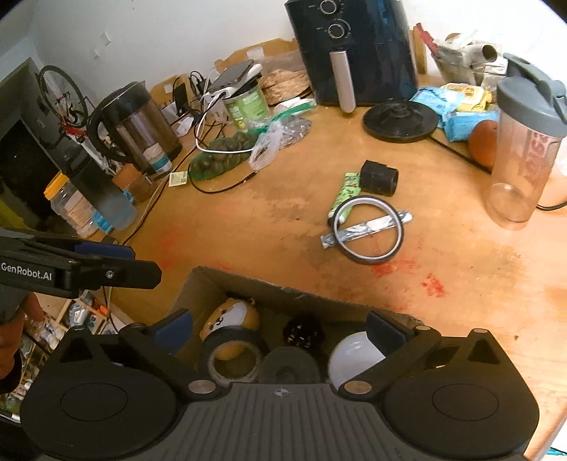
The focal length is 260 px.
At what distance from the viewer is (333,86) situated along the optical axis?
50.0 centimetres

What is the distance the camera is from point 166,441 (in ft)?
0.12

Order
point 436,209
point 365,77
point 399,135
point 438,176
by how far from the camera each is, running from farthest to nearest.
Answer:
point 365,77
point 399,135
point 438,176
point 436,209

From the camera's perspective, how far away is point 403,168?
1.204 ft

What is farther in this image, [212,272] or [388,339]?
[212,272]

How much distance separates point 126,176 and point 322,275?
0.78 m

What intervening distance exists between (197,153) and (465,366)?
2.310 ft

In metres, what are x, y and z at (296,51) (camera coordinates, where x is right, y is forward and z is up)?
(0.056, 0.725, 0.664)

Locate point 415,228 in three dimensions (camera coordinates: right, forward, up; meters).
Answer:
(0.168, 0.300, 0.024)

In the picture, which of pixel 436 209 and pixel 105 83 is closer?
pixel 436 209

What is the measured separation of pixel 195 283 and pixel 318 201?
211 millimetres

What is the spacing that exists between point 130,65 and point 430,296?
1.73 meters

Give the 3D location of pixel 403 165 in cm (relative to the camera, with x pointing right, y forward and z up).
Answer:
(19.2, 37.1, 12.7)

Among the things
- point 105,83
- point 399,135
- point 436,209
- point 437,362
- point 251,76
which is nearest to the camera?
point 437,362

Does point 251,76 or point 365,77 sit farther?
point 251,76

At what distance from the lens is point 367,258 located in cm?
28.6

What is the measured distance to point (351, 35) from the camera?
1.229ft

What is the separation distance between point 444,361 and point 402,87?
1.867 feet

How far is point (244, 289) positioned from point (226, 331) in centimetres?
5.2

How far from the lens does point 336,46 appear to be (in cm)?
40.6

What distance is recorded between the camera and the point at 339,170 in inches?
16.22

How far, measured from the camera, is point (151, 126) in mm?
606

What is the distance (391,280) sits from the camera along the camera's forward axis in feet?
0.90
